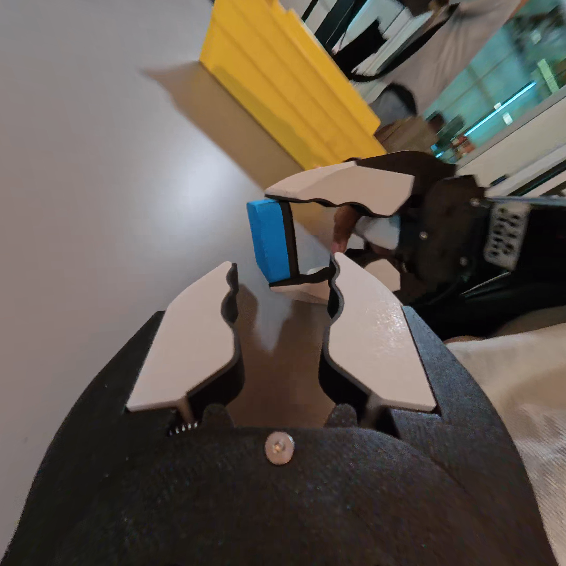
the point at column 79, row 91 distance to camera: 7.2 inches
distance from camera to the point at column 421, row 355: 2.9 inches
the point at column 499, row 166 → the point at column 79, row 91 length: 150.9 inches
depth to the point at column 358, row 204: 6.0 inches
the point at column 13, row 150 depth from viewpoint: 5.4 inches
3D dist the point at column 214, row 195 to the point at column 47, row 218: 4.8 inches
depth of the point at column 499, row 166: 108.4 inches
